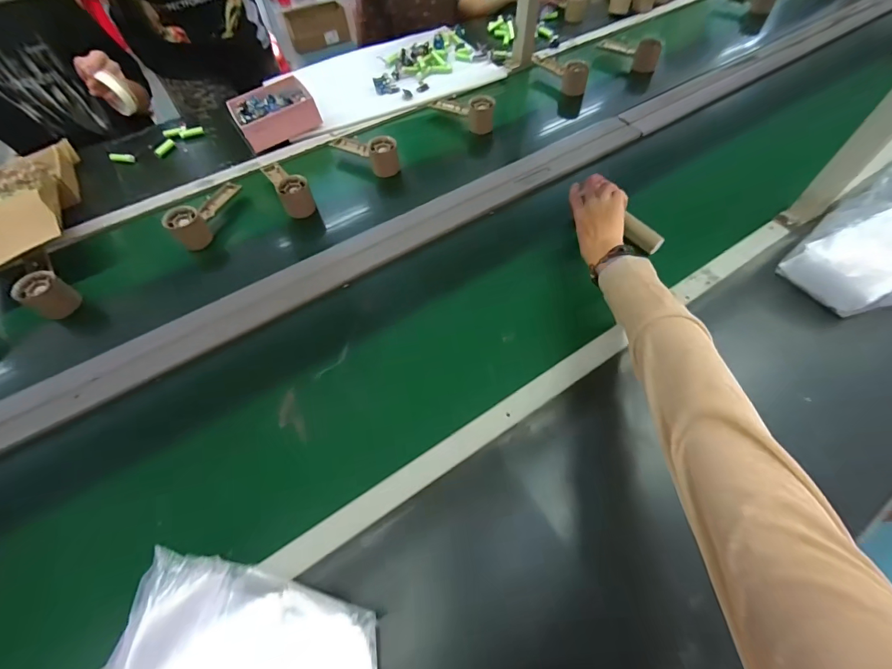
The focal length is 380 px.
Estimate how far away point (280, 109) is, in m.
0.809
